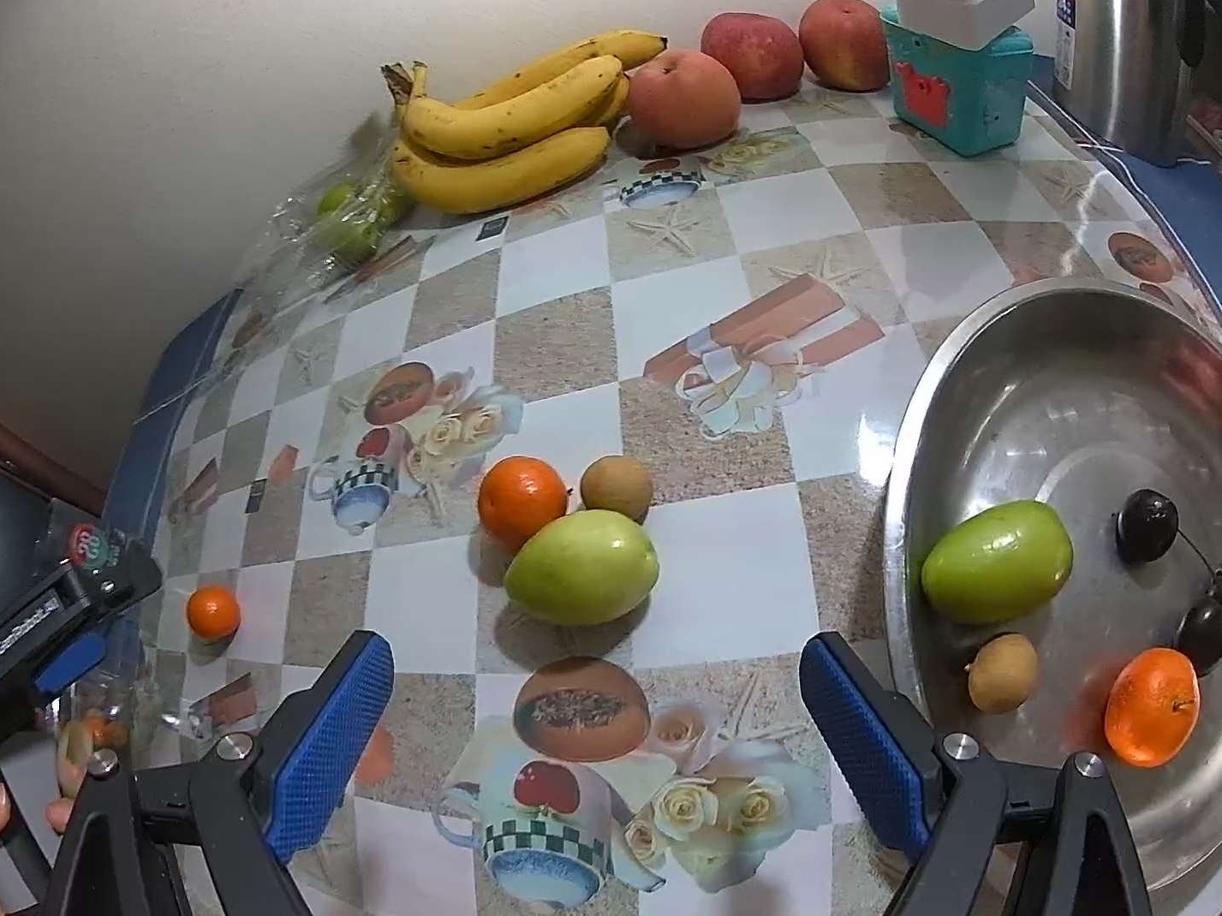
In the picture, if the big green fruit seen at (587, 565) slid a little to the left, would the sideways gap between the big green fruit seen at (587, 565) and the large green fruit seen at (1002, 561) widen?

Yes.

To carry something from the large green fruit seen at (1002, 561) over to the big green fruit seen at (587, 565), which direction in the camera image does the arm travel, left or right?

Left.

